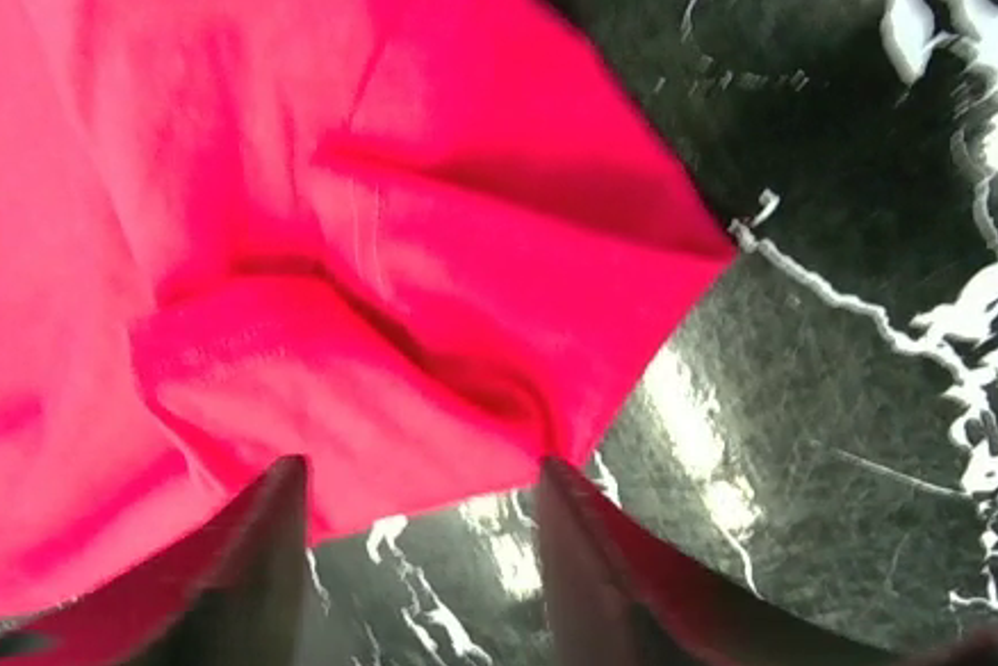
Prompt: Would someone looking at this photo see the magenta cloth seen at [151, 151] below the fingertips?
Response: no

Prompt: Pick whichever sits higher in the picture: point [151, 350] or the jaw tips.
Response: point [151, 350]

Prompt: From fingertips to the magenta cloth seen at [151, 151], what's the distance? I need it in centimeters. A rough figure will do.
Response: 13

